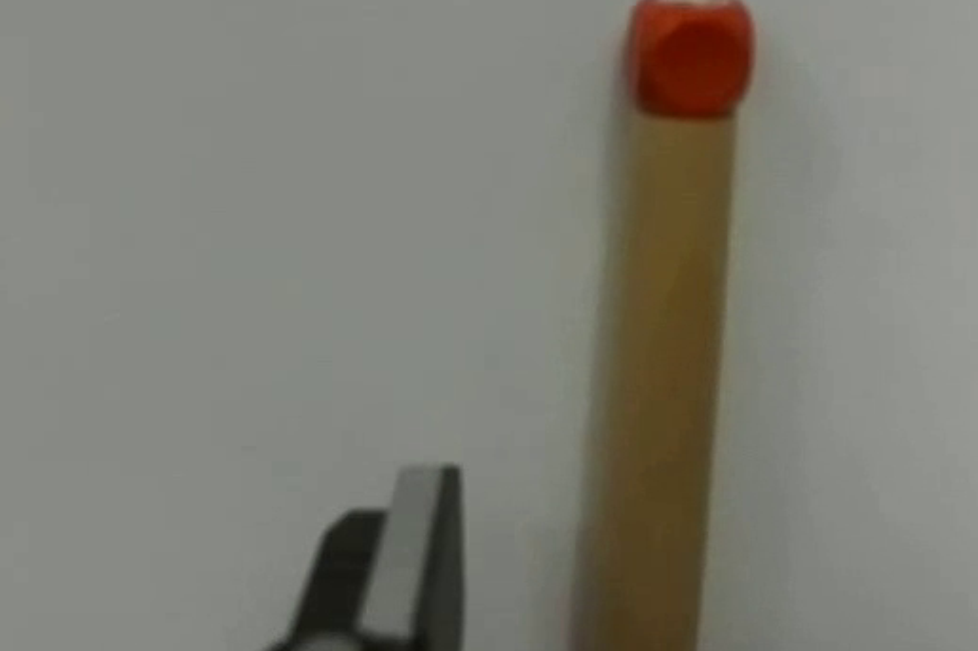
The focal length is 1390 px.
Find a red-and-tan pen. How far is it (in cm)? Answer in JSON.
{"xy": [690, 29], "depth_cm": 13.9}
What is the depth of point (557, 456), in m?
0.168
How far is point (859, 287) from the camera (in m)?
0.160
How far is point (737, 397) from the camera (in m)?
0.166
